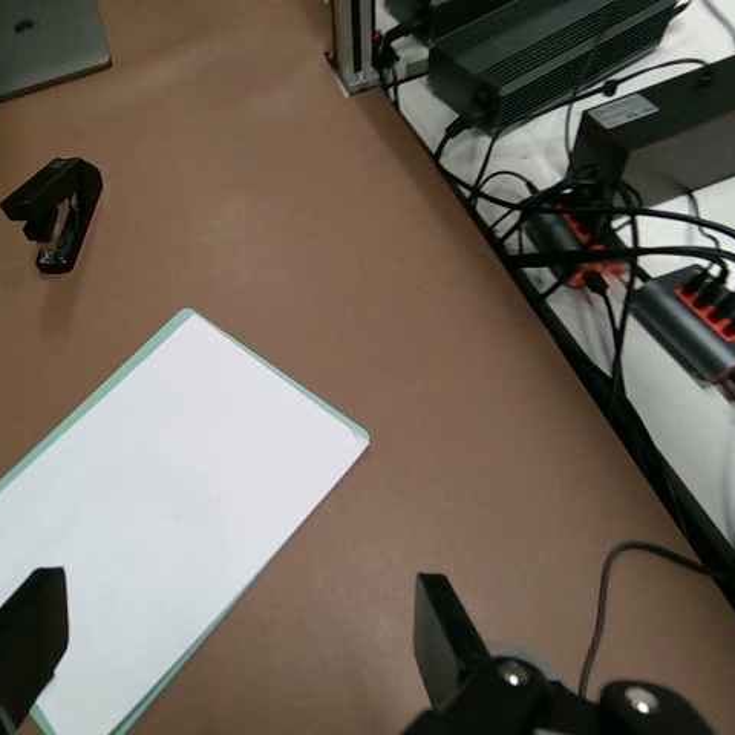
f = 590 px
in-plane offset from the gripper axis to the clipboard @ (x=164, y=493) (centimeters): left: 8; down: 7
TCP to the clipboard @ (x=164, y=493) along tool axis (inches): 12
